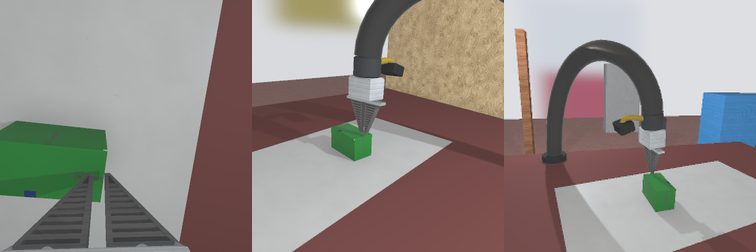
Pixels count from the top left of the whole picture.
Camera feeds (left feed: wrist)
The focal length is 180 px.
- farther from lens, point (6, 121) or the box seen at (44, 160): Point (6, 121)
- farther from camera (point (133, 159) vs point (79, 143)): Point (133, 159)
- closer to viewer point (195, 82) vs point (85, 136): Point (85, 136)
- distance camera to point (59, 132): 0.167 m
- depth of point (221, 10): 0.182 m
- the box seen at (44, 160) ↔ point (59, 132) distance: 0.037 m
